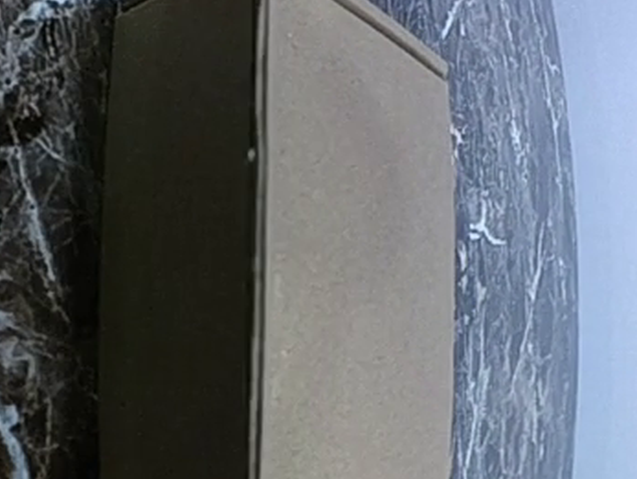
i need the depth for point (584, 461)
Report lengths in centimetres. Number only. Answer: 65.7
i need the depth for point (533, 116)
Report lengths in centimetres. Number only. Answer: 51.1
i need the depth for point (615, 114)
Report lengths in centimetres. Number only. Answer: 66.1
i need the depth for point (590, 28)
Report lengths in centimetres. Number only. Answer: 67.7
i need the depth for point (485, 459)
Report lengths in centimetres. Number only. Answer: 36.7
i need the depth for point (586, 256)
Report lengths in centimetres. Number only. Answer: 67.5
